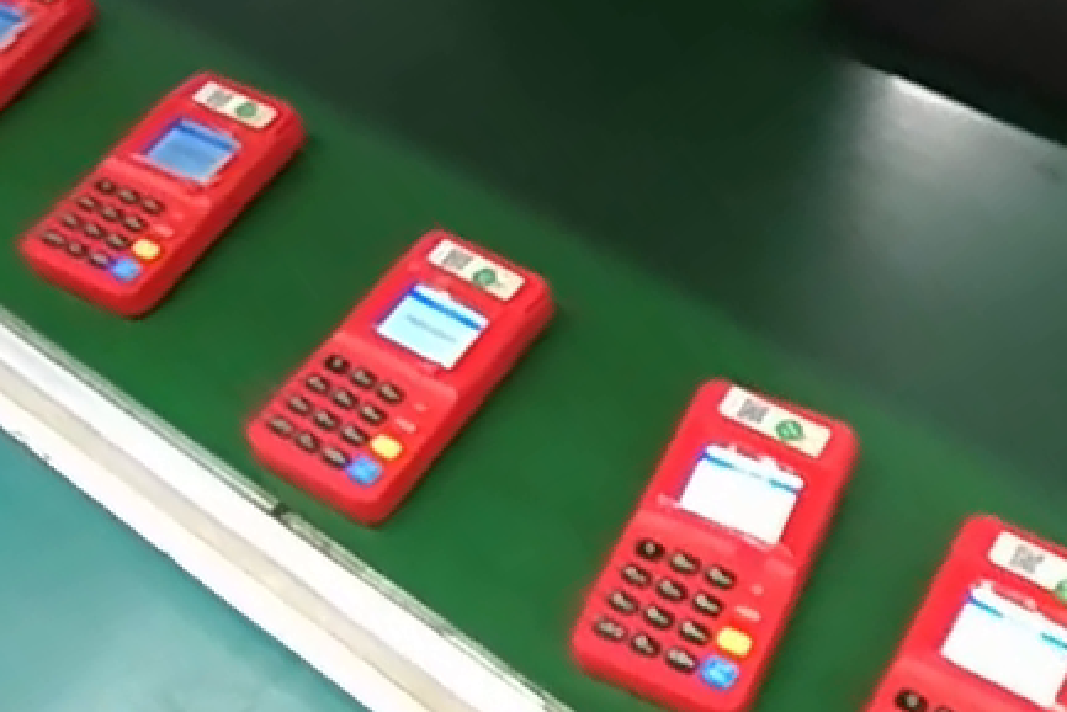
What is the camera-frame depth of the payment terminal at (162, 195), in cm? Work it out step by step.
Opposite edges: (70, 292), (270, 95)
Real size across the line of sight ≈ 12.2 cm
Size in the image = √((270 − 70)² + (292 − 95)²) = 281 px
Focal length ≈ 1470 px
Distance from the camera = focal length × real size / size in the image = 1470 × 12.2 / 281 = 63.8 cm
